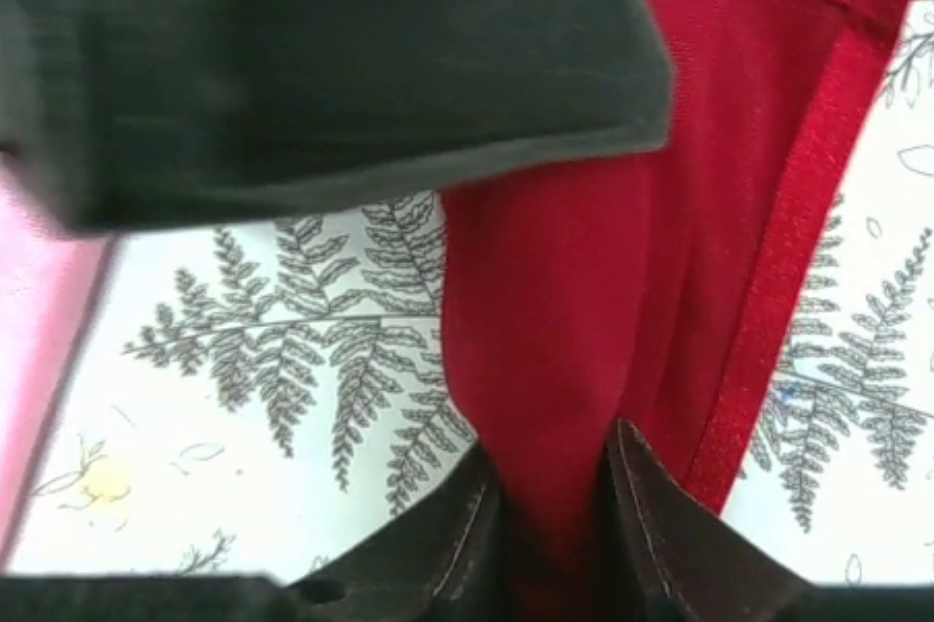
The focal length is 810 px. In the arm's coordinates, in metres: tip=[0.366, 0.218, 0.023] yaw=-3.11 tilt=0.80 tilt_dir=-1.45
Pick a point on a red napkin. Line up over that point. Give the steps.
Red napkin: at (625, 286)
Spot straight below the gripper: (561, 442)
Error right in the picture ≈ 0.013 m
Error up in the picture ≈ 0.029 m
Picture right, in the arm's axes = (cos(yaw), sin(yaw)) = (cos(-3.11), sin(-3.11)) = (-1.000, -0.032)
Picture up, in the arm's axes = (-sin(yaw), cos(yaw)) = (0.032, -1.000)
Move = error right * picture right + error up * picture up = 0.013 * (-1.000, -0.032) + 0.029 * (0.032, -1.000) = (-0.012, -0.029) m
Target = tip + move = (0.366, 0.218) + (-0.012, -0.029) = (0.354, 0.189) m
Length of the move = sqrt((-0.012)^2 + (-0.029)^2) = 0.031 m
Already lined up (within 0.02 m)? 0.031 >= 0.02, so no
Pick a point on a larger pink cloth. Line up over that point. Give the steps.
Larger pink cloth: at (1, 288)
Spot straight below the gripper: (561, 442)
Error right in the picture ≈ -0.110 m
Error up in the picture ≈ 0.028 m
Picture right, in the arm's axes = (cos(yaw), sin(yaw)) = (cos(-3.11), sin(-3.11)) = (-1.000, -0.032)
Picture up, in the arm's axes = (-sin(yaw), cos(yaw)) = (0.032, -1.000)
Move = error right * picture right + error up * picture up = -0.110 * (-1.000, -0.032) + 0.028 * (0.032, -1.000) = (0.111, -0.024) m
Target = tip + move = (0.366, 0.218) + (0.111, -0.024) = (0.477, 0.194) m
Length of the move = sqrt(0.111^2 + (-0.024)^2) = 0.114 m
Already lined up (within 0.02 m)? 0.114 >= 0.02, so no
